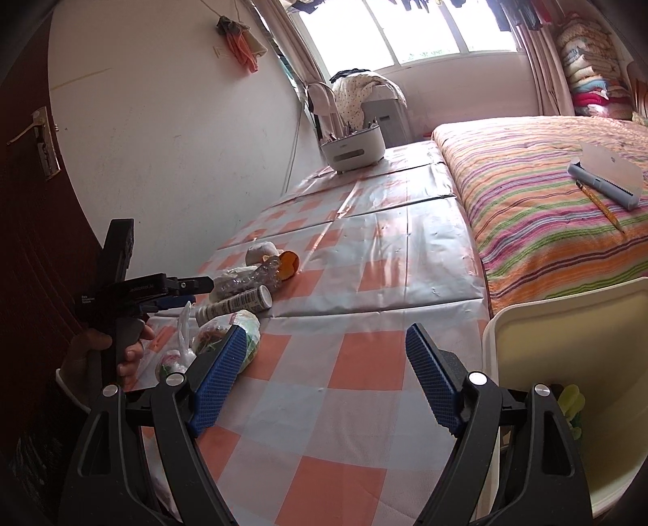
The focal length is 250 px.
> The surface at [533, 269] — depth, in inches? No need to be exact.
7in
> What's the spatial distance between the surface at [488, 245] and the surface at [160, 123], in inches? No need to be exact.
38in
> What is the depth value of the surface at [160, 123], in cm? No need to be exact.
62cm
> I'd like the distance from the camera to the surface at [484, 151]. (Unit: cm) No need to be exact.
51cm
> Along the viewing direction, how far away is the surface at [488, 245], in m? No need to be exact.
0.28m
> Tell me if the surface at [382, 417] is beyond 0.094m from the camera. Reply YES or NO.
YES
